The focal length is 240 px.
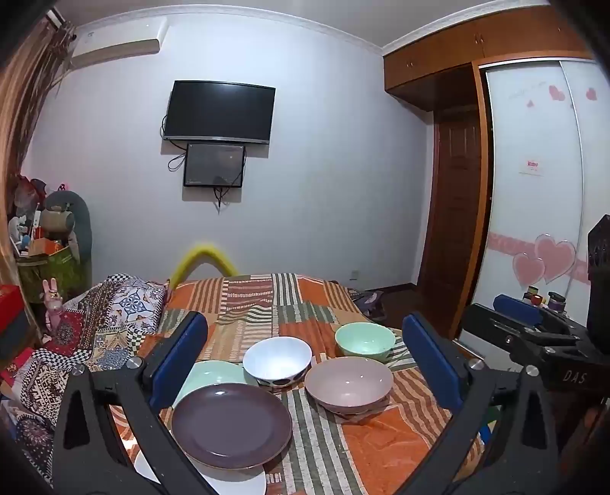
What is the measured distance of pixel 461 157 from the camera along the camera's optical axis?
1.767 m

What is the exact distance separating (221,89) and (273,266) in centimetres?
136.7

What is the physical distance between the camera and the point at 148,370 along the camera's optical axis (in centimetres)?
6.1

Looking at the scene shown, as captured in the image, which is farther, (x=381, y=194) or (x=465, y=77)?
(x=381, y=194)

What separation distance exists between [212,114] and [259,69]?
52.9 cm

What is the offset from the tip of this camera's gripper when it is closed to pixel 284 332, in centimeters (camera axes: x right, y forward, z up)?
(-5.9, 48.4, -20.5)

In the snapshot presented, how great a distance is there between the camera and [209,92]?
4.017 ft

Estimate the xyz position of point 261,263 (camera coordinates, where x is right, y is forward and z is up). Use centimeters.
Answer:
(-33.2, 174.1, -13.1)

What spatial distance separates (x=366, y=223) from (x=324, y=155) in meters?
0.711

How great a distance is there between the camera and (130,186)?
122.3 cm

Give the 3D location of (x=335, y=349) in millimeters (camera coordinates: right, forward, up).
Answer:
(73, 534, -255)

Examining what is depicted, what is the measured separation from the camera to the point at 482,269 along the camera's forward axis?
1158mm

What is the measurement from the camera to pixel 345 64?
1594 mm

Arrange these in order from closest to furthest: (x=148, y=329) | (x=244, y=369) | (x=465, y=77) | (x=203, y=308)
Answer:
(x=244, y=369) < (x=148, y=329) < (x=203, y=308) < (x=465, y=77)

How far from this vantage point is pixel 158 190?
4.329ft

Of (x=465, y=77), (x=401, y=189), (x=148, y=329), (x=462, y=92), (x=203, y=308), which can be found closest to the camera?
(x=148, y=329)

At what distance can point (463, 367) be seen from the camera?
0.063 metres

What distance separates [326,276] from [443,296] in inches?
47.88

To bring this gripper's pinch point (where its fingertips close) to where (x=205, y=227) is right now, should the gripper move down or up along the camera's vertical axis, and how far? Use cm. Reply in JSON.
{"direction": "up", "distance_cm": 16.0}

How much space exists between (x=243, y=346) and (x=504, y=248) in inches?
55.99

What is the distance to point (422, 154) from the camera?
2.150m

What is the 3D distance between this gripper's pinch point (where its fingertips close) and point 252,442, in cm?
30.4

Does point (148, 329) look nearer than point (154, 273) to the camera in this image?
Yes

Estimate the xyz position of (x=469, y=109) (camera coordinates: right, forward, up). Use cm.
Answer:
(157.6, 154.6, 131.2)

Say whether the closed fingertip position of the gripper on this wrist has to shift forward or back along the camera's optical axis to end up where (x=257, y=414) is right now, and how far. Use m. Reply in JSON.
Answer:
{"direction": "forward", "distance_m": 0.185}

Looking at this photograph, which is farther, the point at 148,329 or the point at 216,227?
the point at 216,227

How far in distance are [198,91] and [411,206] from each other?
217.9 centimetres
